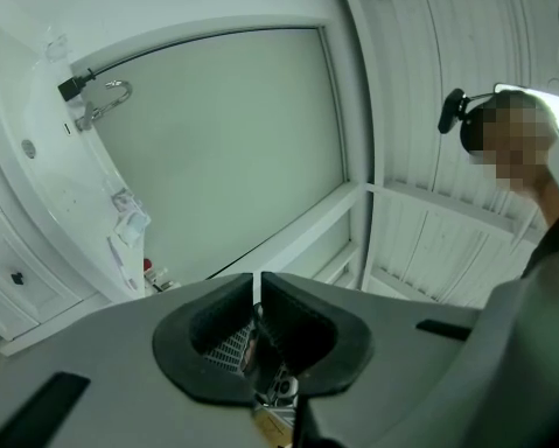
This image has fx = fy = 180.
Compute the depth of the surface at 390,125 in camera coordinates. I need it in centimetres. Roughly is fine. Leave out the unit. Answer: 144
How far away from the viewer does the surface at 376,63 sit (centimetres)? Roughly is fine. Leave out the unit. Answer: 102
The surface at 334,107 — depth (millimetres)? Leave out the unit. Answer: 1392
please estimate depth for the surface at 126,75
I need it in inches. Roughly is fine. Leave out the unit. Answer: 18
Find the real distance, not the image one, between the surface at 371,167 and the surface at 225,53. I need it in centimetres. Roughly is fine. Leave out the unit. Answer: 183
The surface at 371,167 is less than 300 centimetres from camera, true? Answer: yes
